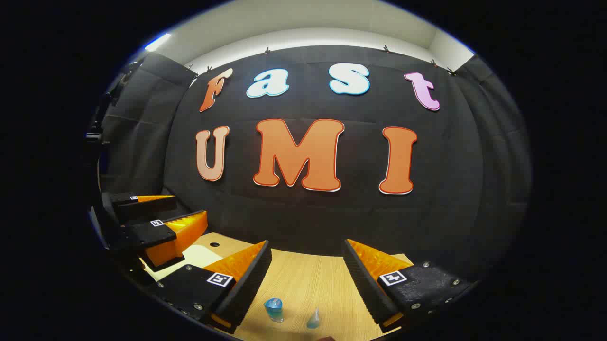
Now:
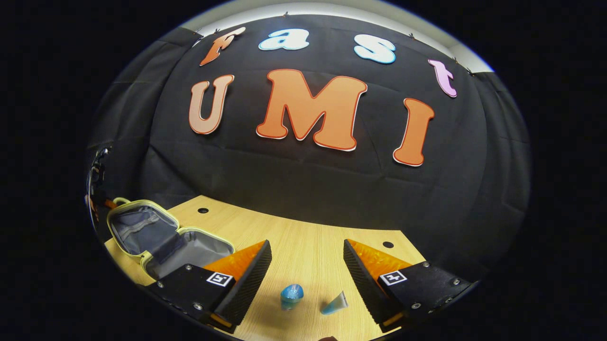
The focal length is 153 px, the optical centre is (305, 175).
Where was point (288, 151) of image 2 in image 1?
[282, 195]
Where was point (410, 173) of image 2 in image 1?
[402, 199]
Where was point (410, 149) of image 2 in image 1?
[396, 179]
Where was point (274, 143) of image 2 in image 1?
[269, 189]
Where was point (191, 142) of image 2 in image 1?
[200, 186]
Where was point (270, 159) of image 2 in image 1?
[268, 203]
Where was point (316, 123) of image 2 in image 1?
[302, 169]
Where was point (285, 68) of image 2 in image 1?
[270, 118]
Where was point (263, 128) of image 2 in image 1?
[259, 177]
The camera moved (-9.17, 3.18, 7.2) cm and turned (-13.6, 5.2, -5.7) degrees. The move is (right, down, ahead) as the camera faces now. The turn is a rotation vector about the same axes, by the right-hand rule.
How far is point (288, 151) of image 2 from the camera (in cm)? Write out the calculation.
Match in image 1: (282, 195)
Lens distortion: small
Corrected for the turn = (282, 195) rotated by (13.6, -5.2, 5.7) degrees = (267, 155)
Shift in x = 267 - 288 = -21 px
Pixels from centre = 267 - 305 = -38 px
Depth = (focal length × move right - pixels from centre × move ahead) / shift = (153 × (-9.17) - (-38) × 7.2) / (-21) = (-1403.01 - (-273.6)) / (-21) = -1129.41 / (-21) = 53.8 cm
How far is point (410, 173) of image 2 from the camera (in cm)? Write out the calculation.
Match in image 1: (402, 199)
Lens distortion: too large to triangulate
Estimated depth ≈ 50.9 cm
